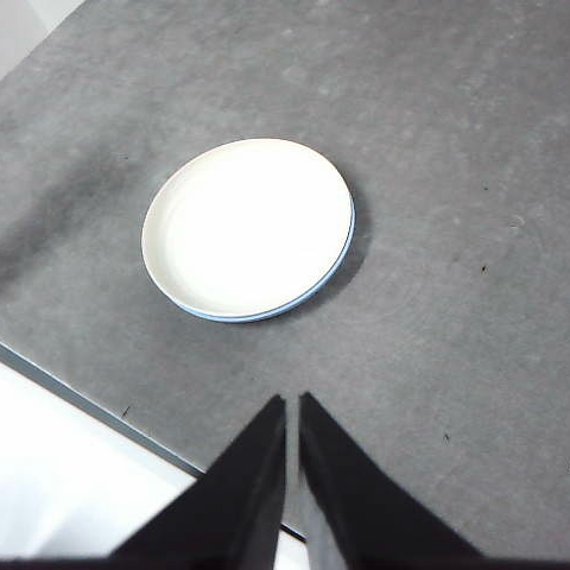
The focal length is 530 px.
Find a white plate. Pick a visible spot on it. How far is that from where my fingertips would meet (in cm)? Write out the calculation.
Where the fingertips would meet: at (294, 411), depth: about 12.3 cm
White plate: at (249, 226), depth: about 52.7 cm
Forward = object depth - fingertip depth = 52.7 - 12.3 = 40.4 cm
Right of the fingertips: about -4.0 cm
Down from the fingertips: about -8.6 cm
Total distance = sqrt(forward^2 + right^2 + down^2) = sqrt(40.4^2 + (-4.0)^2 + (-8.6)^2) = 41.5 cm
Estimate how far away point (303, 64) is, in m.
0.656
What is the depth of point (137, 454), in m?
0.443
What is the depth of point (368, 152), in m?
0.554
